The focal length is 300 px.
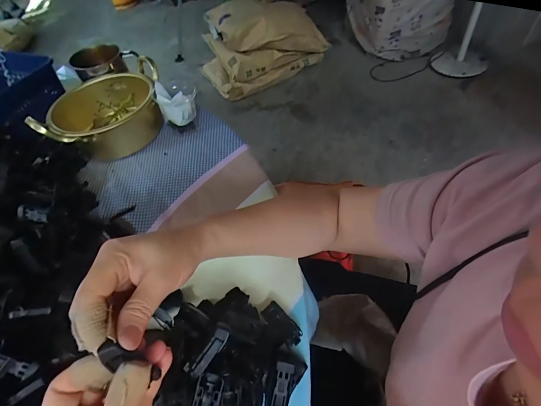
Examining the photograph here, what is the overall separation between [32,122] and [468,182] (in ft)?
1.83

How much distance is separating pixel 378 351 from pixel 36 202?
545 mm

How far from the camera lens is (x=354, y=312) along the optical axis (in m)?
0.53

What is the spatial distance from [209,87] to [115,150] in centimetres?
185.8

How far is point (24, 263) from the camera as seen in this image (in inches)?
13.05

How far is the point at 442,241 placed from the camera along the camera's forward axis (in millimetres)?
255

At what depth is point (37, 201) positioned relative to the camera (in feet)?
1.19

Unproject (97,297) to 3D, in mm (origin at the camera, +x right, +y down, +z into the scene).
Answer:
(-114, 63, 198)

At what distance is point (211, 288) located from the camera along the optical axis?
353 millimetres

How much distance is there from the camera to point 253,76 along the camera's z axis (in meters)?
2.17

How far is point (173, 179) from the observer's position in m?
0.47

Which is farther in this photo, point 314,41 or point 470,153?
point 314,41

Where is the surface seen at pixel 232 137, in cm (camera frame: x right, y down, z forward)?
(-6.6, -11.3, 52.0)

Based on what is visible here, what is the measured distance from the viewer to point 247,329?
0.28m

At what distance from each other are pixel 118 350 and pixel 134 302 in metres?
0.03

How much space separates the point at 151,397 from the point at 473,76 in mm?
2534

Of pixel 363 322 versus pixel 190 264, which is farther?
pixel 363 322

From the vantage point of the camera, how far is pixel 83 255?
0.36 metres

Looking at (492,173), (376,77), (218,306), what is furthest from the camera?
(376,77)

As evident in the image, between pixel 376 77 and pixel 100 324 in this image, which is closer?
pixel 100 324

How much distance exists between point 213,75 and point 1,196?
6.493 feet

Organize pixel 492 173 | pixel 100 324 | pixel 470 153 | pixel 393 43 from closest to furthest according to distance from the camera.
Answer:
pixel 100 324 < pixel 492 173 < pixel 470 153 < pixel 393 43

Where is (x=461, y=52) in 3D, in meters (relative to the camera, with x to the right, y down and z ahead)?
(1.319, -1.042, 2.079)
